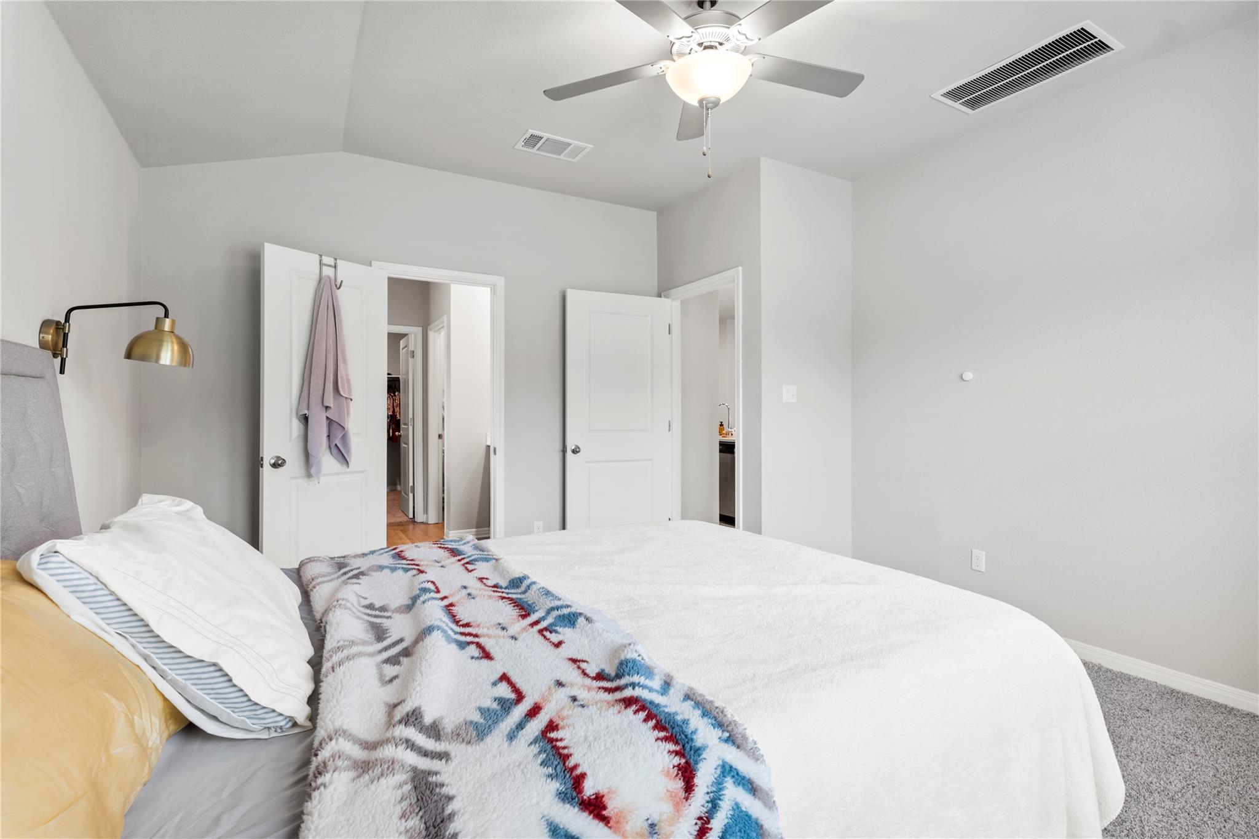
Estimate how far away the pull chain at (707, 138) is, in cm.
213.0
